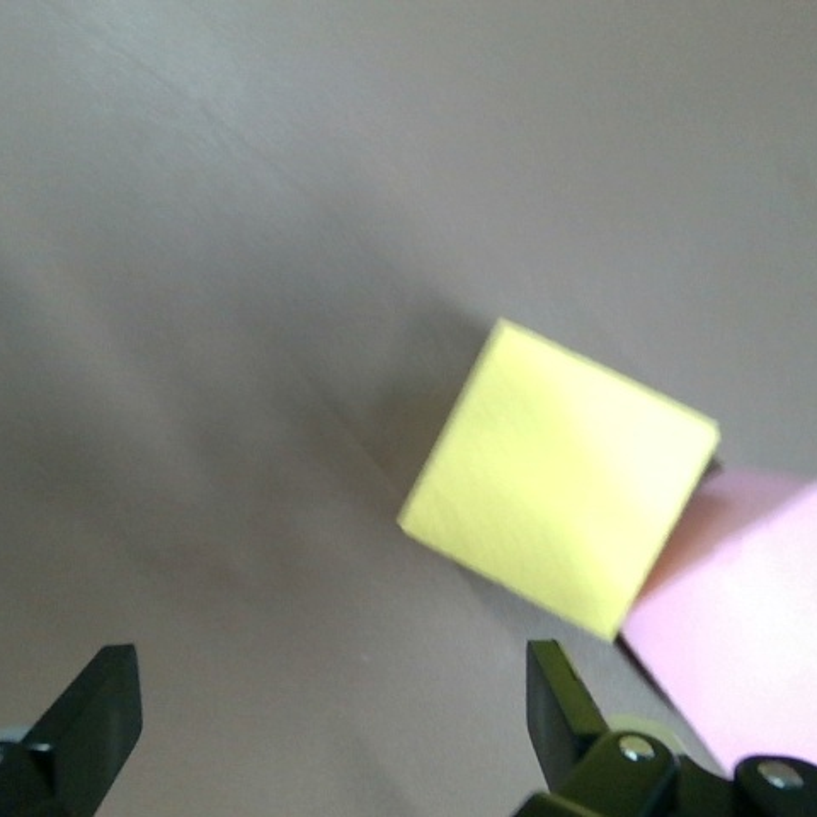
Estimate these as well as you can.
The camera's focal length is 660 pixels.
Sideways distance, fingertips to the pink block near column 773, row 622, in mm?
108 right
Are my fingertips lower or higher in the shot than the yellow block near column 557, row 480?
lower
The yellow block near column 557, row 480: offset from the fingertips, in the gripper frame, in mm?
56 right, 42 up, 6 forward
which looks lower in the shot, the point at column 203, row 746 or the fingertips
the point at column 203, row 746
